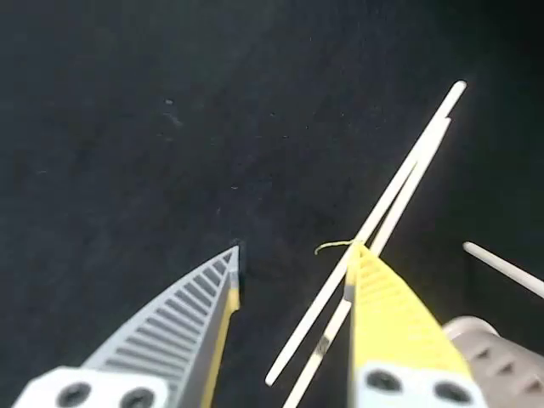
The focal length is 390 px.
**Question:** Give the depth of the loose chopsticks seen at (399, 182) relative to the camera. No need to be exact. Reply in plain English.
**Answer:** Looking through the camera, the loose chopsticks seen at (399, 182) is about 9 inches away.

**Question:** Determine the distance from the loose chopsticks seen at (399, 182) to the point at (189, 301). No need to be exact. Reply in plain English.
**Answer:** The actual distance between the loose chopsticks seen at (399, 182) and the point at (189, 301) is close to 6 inches.

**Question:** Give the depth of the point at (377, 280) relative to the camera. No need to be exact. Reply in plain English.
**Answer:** The z-distance from the camera to the point at (377, 280) is 4 inches.

